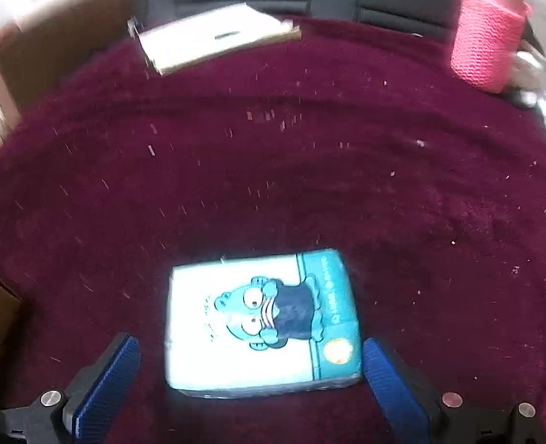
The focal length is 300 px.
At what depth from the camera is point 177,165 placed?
0.201 metres

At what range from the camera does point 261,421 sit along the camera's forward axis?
0.106m

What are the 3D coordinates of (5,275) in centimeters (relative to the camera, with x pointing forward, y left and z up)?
(15.0, 19.4, -3.3)

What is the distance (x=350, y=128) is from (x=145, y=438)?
0.238 m

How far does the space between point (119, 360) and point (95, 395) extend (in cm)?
2.1

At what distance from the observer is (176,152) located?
21.1cm

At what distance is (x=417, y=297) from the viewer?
0.137 m

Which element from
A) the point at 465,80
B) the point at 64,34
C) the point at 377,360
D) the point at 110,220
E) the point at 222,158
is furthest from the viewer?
the point at 64,34

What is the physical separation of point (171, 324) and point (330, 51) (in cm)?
34.2

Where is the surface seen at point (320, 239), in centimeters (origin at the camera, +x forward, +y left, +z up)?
(16.0, -2.5, -0.9)

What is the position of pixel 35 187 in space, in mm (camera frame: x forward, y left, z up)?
(203, 208, 37)

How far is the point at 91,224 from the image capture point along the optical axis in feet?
0.570

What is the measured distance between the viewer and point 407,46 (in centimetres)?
34.1

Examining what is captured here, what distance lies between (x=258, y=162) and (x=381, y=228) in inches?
3.55

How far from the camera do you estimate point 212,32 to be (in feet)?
1.188

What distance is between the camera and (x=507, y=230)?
16.0 centimetres

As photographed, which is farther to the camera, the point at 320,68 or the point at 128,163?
the point at 320,68

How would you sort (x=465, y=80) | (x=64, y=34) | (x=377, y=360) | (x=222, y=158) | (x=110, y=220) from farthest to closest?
(x=64, y=34) → (x=465, y=80) → (x=222, y=158) → (x=110, y=220) → (x=377, y=360)

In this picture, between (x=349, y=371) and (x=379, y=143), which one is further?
(x=379, y=143)

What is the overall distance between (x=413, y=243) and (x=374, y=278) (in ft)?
0.112

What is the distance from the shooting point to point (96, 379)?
0.071 meters

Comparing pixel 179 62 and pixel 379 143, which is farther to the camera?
pixel 179 62

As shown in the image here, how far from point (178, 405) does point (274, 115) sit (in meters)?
0.212
